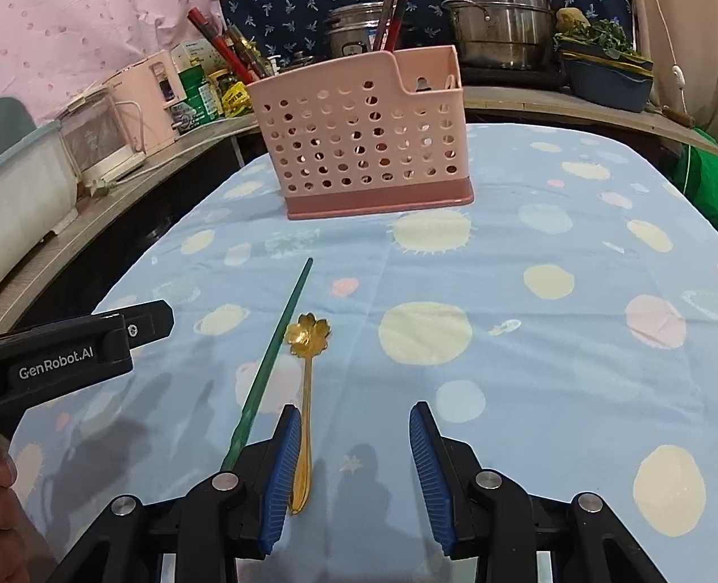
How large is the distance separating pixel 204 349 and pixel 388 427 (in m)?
0.142

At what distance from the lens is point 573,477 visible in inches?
4.41

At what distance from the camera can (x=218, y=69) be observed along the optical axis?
1.024m

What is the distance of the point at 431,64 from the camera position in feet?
0.890

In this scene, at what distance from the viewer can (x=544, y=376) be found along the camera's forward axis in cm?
15.4

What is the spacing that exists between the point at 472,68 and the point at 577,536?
2.954 feet

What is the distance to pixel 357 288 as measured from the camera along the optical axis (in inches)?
9.39

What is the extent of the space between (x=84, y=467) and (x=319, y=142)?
31.7cm

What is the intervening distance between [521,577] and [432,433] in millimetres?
55

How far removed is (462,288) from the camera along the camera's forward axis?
21.7cm

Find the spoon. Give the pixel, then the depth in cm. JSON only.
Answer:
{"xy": [306, 356], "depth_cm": 19.9}

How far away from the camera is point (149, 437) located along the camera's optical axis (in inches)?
6.76

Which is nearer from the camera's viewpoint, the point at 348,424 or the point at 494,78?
the point at 348,424

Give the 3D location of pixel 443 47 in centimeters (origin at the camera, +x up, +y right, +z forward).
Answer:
(22.6, 7.6, 25.7)

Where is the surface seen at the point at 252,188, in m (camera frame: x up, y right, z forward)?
(0.148, -0.149, 0.463)

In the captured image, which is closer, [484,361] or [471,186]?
[484,361]

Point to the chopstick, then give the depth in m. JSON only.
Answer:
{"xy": [273, 350], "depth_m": 0.208}

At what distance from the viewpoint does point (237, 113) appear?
90.3 cm

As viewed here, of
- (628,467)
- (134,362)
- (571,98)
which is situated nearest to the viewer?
(628,467)
